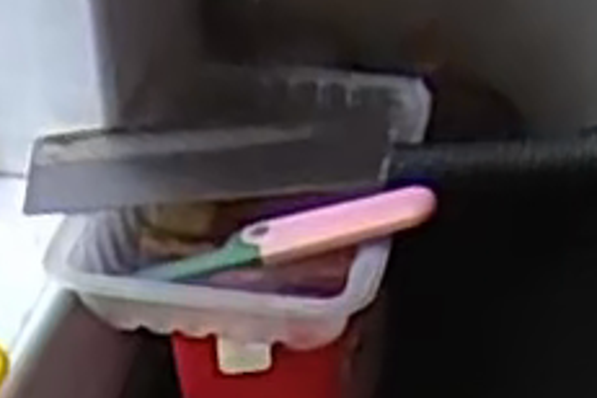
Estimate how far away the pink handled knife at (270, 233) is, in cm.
80.9
